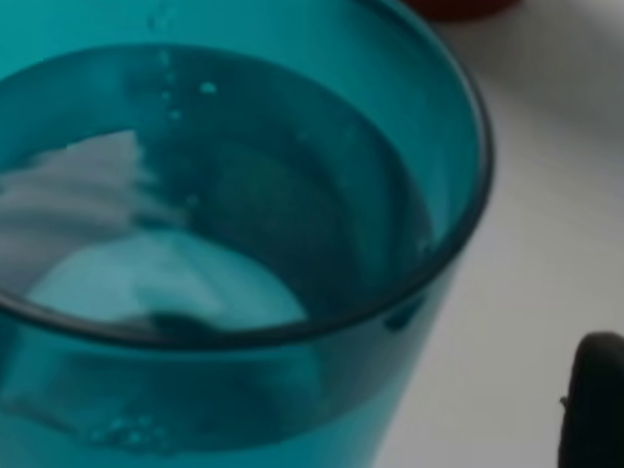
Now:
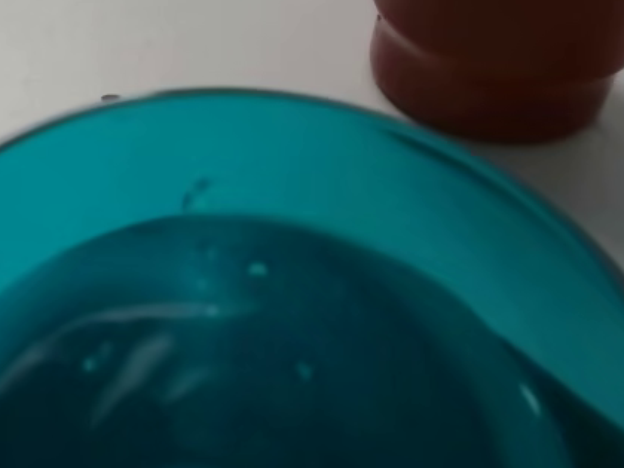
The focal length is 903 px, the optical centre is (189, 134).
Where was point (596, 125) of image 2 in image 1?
[522, 4]
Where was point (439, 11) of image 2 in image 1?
out of view
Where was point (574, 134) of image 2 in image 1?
[502, 11]
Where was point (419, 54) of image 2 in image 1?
out of view
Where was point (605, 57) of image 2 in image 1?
out of view
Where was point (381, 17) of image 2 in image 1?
out of view
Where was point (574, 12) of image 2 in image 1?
out of view
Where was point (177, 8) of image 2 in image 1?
out of view
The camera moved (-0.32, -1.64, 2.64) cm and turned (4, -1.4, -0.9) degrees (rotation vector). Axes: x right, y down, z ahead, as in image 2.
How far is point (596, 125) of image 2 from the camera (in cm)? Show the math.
Same point in image 1: (522, 4)
Lens distortion: small
Corrected for the turn = (522, 4) rotated by (-4, 1.4, 0.9) degrees = (546, 72)
Disparity in y = 72 - 125 = -53 px
Pixels from centre = 72 - 134 = -62 px
Depth = (focal length * move down - pixels from centre * move ahead) / disparity = (903 * (-1.64) - (-62) * 2.64) / (-53) = (-1480.92 - (-163.68)) / (-53) = -1317.24 / (-53) = 24.9 cm
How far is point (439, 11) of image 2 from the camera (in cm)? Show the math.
Same point in image 1: out of view, so can't triangulate
Depth by eye ~ 23.2 cm
